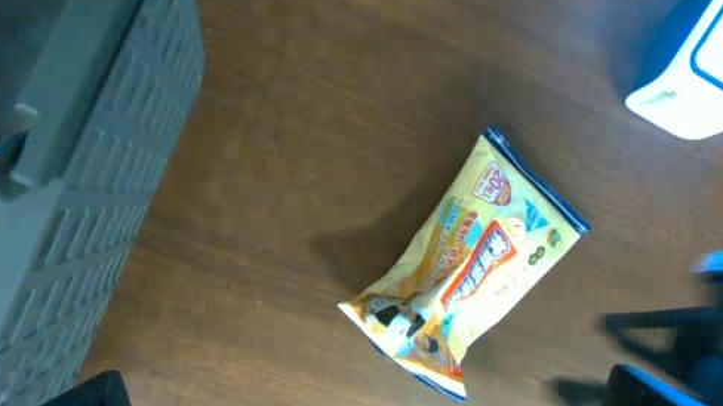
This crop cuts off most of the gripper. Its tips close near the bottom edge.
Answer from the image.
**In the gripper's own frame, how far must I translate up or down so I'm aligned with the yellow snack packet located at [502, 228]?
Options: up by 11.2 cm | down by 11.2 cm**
down by 11.2 cm

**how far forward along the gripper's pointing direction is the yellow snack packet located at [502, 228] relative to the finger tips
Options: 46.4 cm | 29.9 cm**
29.9 cm

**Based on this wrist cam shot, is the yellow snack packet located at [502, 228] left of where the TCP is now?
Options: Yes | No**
No

